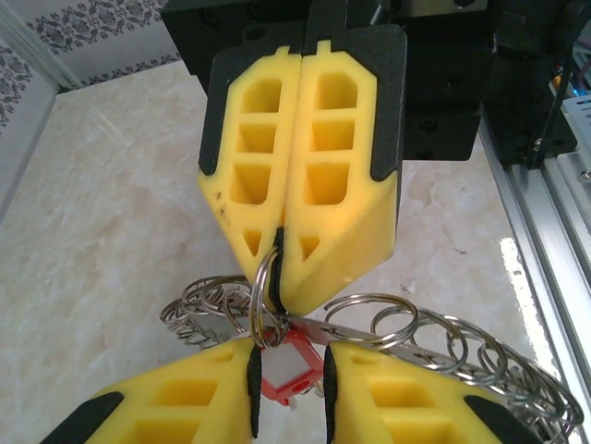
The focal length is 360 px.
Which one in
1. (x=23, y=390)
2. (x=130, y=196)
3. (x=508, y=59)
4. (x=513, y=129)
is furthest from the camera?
(x=130, y=196)

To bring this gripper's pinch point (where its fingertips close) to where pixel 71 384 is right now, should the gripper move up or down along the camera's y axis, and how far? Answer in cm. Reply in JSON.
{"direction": "down", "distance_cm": 14.3}

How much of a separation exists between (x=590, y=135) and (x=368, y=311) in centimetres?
29.0

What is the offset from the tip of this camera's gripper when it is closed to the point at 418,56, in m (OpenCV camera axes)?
(0.039, -0.087, 0.019)

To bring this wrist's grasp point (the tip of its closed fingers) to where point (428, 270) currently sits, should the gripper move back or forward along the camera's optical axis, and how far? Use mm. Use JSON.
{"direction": "forward", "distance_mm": 255}

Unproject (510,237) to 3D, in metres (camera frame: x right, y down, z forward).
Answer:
(0.209, 0.012, 0.341)

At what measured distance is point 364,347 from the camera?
0.085 meters

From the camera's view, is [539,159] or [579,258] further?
[539,159]

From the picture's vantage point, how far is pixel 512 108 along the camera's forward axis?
0.396 meters

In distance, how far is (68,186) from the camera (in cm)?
57.0

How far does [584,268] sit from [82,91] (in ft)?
2.696

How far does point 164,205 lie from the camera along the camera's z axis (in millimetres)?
489

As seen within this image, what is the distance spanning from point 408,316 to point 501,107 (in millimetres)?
258

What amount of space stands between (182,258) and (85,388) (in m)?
0.173

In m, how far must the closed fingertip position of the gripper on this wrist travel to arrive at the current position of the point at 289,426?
0.266

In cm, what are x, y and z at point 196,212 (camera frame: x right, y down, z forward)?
(-12.0, -1.6, 46.8)

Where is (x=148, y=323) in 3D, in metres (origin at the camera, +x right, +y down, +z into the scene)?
(-0.160, 0.111, 0.409)

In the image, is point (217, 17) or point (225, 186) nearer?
point (225, 186)

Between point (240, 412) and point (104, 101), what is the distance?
724 millimetres

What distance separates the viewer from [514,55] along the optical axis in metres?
0.346

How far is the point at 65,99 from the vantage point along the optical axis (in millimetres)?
706

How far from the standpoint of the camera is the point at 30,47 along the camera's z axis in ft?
2.279

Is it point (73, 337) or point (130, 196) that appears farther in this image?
point (130, 196)

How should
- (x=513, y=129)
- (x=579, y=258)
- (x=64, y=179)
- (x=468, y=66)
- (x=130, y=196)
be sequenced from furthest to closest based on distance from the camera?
(x=64, y=179) > (x=130, y=196) > (x=513, y=129) > (x=579, y=258) > (x=468, y=66)

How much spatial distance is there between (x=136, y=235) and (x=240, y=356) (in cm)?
44.3

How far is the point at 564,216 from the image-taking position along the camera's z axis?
1.105 feet

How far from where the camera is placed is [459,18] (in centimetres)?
10.5
